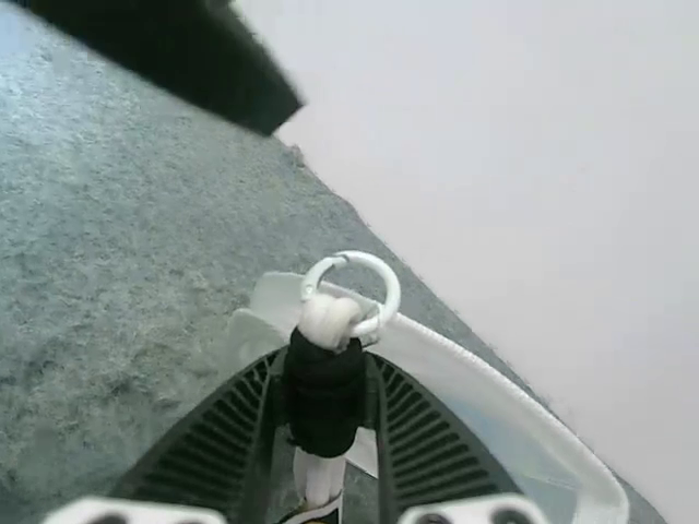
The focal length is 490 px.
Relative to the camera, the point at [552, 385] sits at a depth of 49 centimeters.
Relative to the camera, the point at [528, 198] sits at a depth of 48 centimeters.
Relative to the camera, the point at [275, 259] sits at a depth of 43 centimeters.
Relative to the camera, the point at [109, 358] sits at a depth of 28 centimeters.
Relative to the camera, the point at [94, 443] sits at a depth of 24 centimeters.
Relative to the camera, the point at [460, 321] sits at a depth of 52 centimeters.
